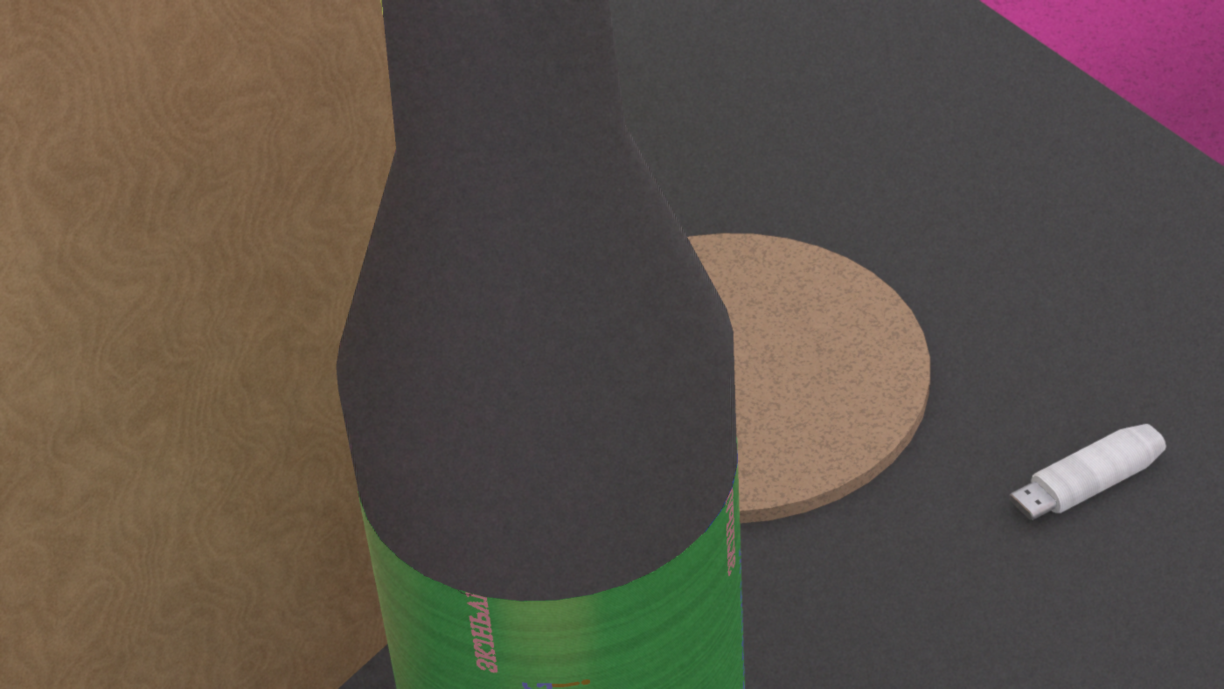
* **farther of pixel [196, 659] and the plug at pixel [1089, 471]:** the plug at pixel [1089, 471]
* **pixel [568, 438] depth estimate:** 31.3 cm
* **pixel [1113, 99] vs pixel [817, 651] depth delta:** 13.2 cm
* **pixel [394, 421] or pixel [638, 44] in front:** pixel [394, 421]
